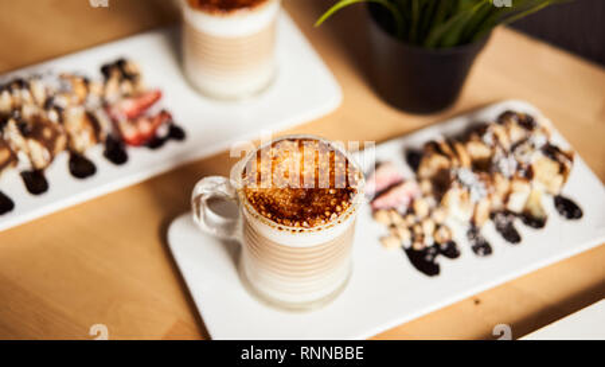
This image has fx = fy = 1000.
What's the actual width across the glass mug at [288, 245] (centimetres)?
~11.4 cm
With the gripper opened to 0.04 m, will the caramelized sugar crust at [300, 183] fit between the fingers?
No
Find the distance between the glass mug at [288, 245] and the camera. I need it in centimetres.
~64.9 cm
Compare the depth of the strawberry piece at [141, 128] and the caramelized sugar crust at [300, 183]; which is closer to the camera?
The caramelized sugar crust
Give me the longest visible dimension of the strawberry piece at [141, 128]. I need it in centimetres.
~4.2 cm
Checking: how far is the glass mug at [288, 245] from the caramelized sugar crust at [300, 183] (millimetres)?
~41 mm
